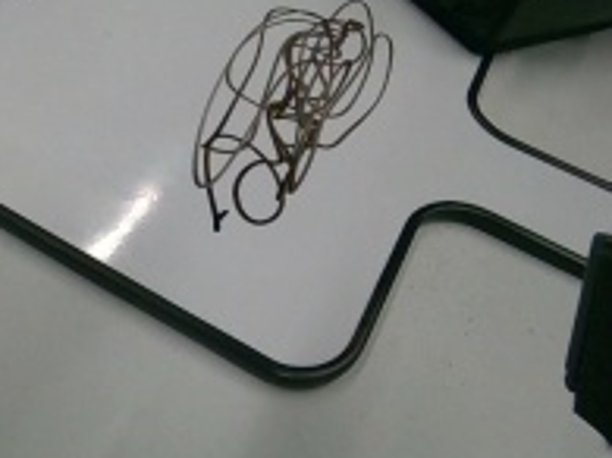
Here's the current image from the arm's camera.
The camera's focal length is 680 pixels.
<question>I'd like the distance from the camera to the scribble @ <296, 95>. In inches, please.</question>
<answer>9.0 inches</answer>
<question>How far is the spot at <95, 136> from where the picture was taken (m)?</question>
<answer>0.194 metres</answer>
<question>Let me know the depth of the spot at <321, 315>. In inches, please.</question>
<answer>7.0 inches</answer>
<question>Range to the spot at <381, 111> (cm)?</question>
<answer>23.5 centimetres</answer>
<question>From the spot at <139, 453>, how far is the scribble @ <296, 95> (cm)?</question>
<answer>13.0 centimetres</answer>
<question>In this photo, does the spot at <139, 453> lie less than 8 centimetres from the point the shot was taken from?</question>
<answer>No</answer>
